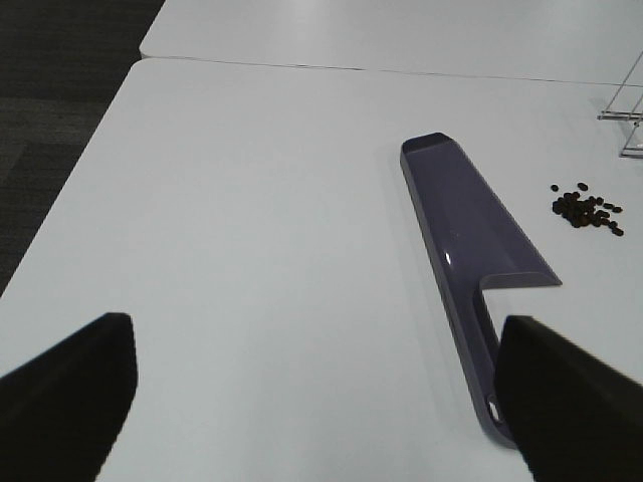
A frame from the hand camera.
How far back from the lens is the spot at (480, 344)? Measure in cm. Digits only.
Answer: 39.1
Work out how far the spot at (182, 389) is from the camera's viewpoint. Measure in cm. Digits only.
Answer: 36.4
Tell me how far into the scene the spot at (541, 164) sits, measured from the camera. Measure in cm. Digits only.
Answer: 54.0
